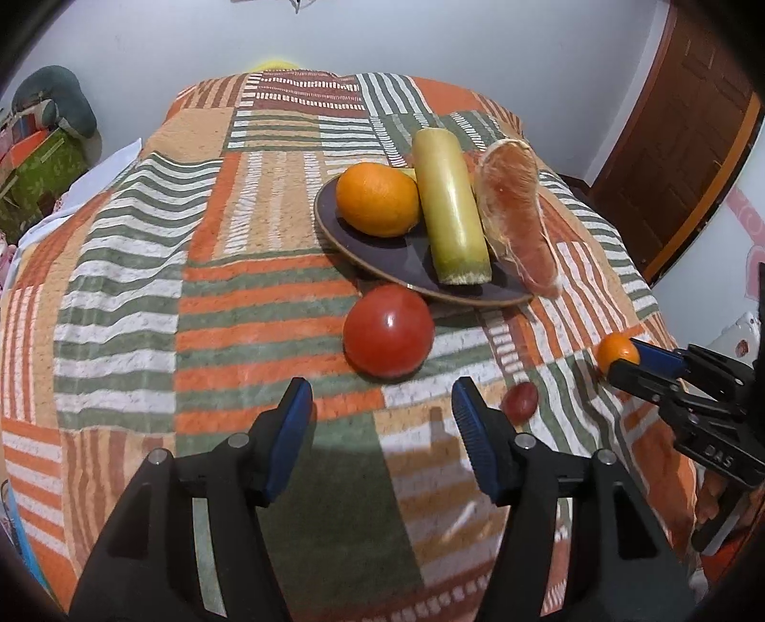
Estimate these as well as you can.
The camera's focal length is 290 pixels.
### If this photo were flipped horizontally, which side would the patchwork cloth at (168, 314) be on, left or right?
Right.

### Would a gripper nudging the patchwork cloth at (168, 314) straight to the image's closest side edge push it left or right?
Left.

